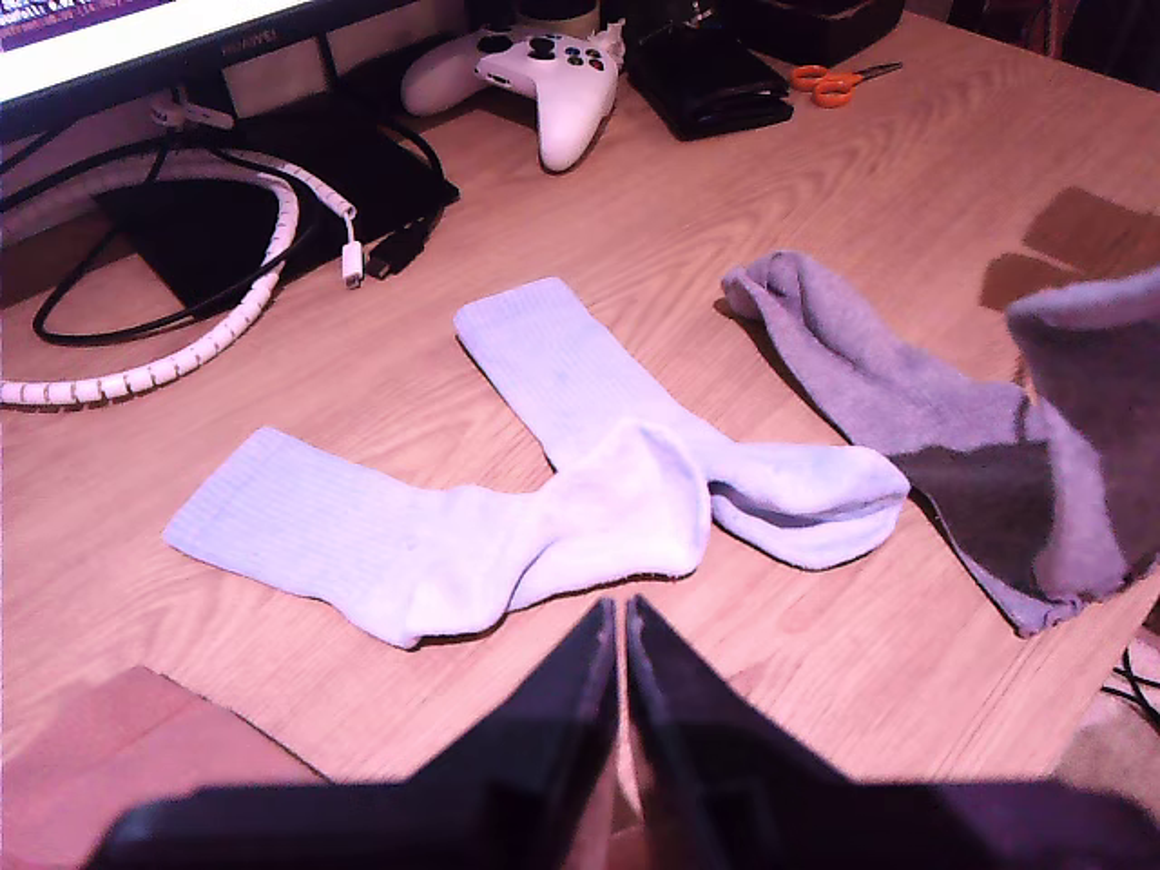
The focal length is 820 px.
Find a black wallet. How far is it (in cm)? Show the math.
Pixel: (711, 89)
Edge pixels: (640, 90), (766, 66)
Apparent size = sqrt((766 - 640)**2 + (90 - 66)**2) = 128 px
Physical size ~ 9.1 cm
Distance = focal length * physical size / apparent size = 820 * 9.1 / 128 = 58.3 cm
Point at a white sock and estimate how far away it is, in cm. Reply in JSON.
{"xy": [811, 506], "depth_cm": 33.0}
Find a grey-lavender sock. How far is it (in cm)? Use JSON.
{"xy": [1012, 452], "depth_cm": 37.2}
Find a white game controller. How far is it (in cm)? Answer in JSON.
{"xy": [566, 73], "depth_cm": 54.8}
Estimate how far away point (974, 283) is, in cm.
46.8
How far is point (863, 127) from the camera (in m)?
0.580
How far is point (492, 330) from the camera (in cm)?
42.7
